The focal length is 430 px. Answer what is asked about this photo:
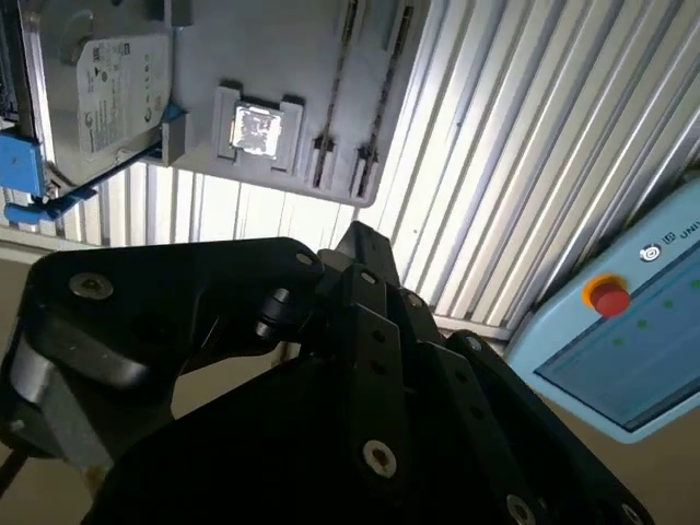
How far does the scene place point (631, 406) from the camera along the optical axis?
466 millimetres

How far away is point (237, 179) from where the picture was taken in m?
0.360

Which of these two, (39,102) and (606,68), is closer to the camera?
(39,102)

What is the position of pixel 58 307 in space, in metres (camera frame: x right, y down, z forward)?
(-0.045, 0.007, 0.066)

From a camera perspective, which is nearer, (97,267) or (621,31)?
(97,267)

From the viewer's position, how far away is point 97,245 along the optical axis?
0.396 meters

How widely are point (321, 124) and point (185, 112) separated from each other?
0.341 ft

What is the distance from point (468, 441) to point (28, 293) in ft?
0.245

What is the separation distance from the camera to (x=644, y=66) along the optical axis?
1.054 ft

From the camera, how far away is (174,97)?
32.5cm

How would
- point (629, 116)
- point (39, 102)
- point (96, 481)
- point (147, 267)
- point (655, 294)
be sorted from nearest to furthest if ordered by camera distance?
1. point (96, 481)
2. point (147, 267)
3. point (39, 102)
4. point (629, 116)
5. point (655, 294)

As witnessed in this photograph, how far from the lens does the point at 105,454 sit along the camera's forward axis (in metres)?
0.061

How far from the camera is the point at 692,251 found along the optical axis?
0.365m

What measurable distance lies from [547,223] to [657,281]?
0.110 meters

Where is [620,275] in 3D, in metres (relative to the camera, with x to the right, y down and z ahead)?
(0.238, 0.012, 0.376)

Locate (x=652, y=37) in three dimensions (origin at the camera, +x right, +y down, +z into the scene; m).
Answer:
(0.221, -0.163, 0.312)

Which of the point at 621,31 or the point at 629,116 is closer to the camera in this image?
the point at 621,31

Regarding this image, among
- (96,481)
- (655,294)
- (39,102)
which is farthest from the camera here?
(655,294)

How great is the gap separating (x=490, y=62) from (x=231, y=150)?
208mm

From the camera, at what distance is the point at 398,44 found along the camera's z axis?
0.300 m

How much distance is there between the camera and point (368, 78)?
31.8 centimetres

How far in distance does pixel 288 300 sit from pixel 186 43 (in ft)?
0.921

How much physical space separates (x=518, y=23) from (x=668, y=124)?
152 millimetres
